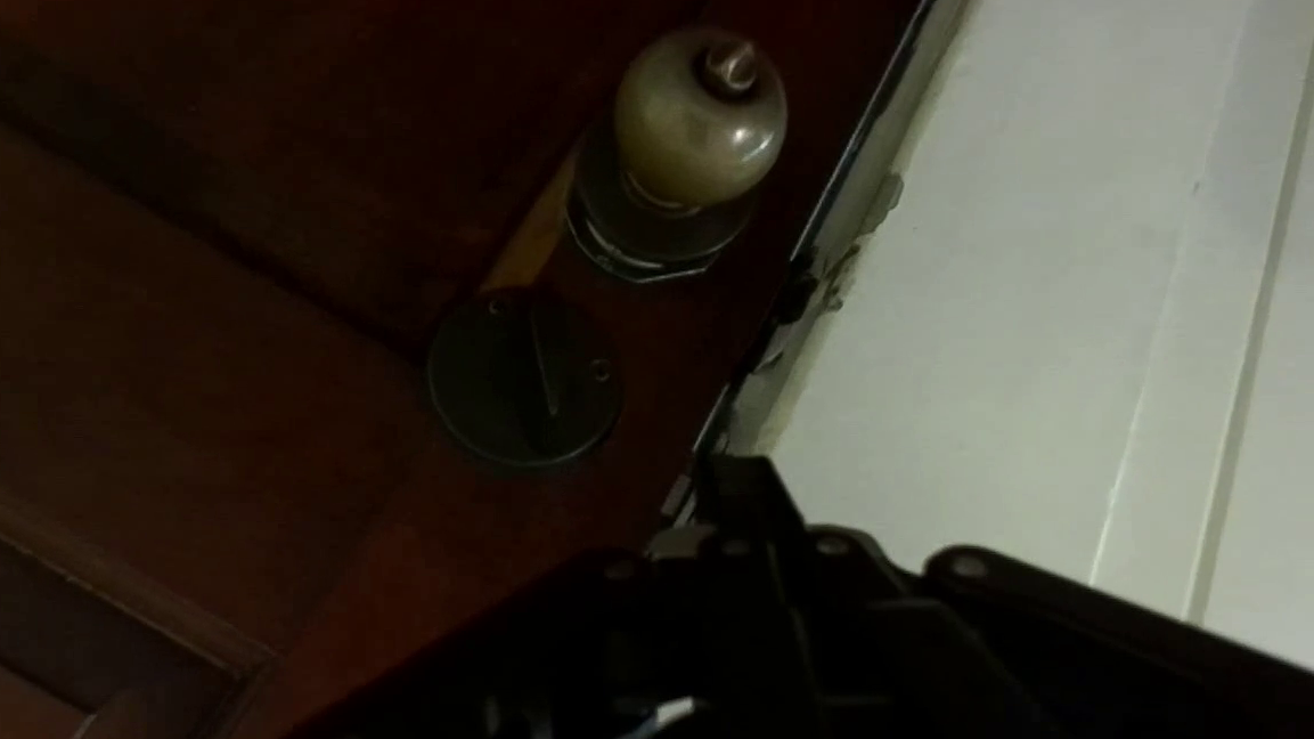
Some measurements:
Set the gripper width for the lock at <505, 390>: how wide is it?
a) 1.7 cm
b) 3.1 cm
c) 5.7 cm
c
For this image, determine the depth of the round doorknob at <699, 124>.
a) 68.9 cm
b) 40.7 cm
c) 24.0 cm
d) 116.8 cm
c
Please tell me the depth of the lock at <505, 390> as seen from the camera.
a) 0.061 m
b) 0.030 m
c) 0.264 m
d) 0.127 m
c
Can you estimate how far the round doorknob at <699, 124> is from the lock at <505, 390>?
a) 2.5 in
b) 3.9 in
b
